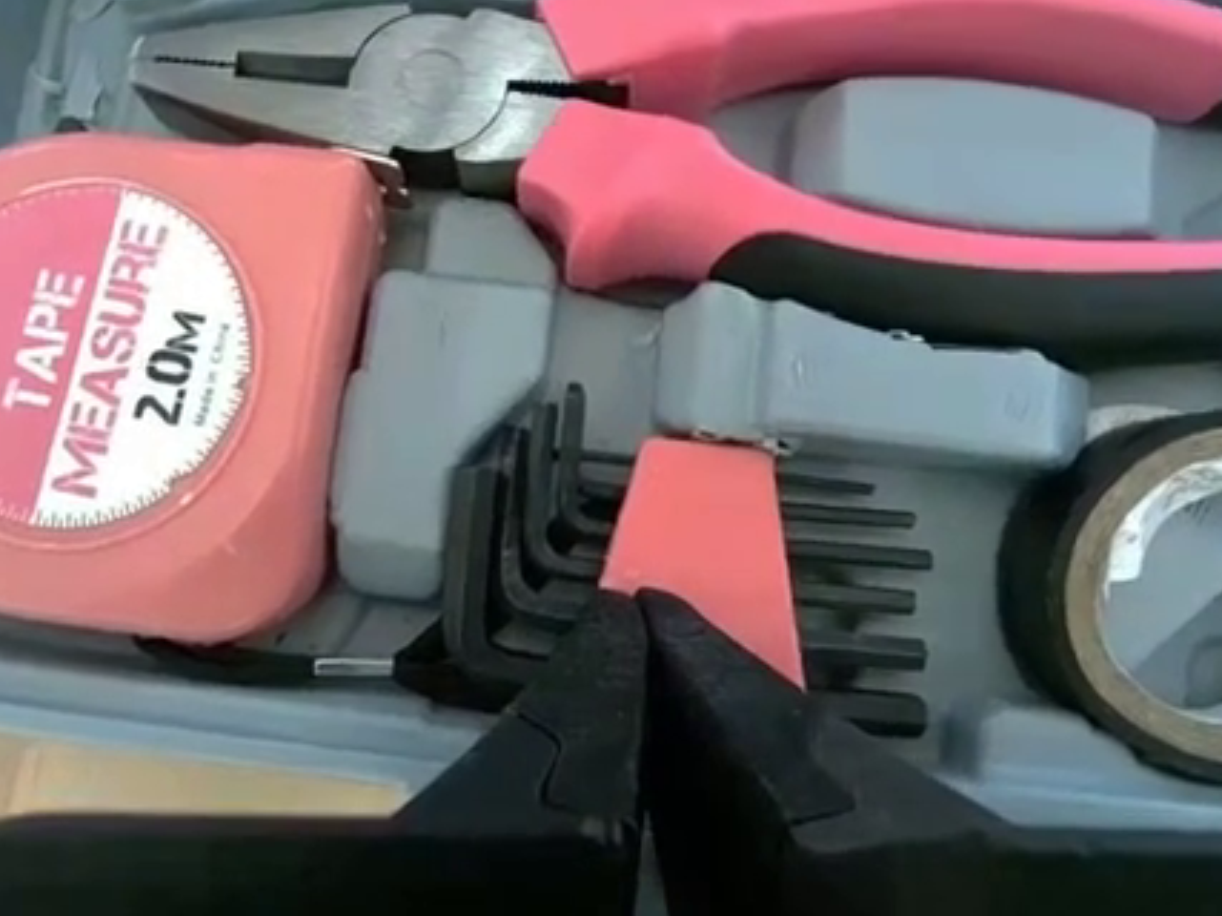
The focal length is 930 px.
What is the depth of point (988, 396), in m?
0.105
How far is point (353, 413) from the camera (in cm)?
10.5
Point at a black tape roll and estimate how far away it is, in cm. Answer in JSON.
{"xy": [1077, 505], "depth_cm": 10.5}
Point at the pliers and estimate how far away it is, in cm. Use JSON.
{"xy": [542, 110], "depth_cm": 11.0}
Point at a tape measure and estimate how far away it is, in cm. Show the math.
Location: (115, 290)
Edges: (67, 621), (136, 140)
Span in the image = √((136 - 67)² + (621 - 140)²) = 486 px
Physical span ≈ 5.4 cm
Distance from the camera = focal length × physical span / span in the image = 930 × 5.4 / 486 = 10.3 cm
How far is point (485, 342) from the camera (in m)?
0.107
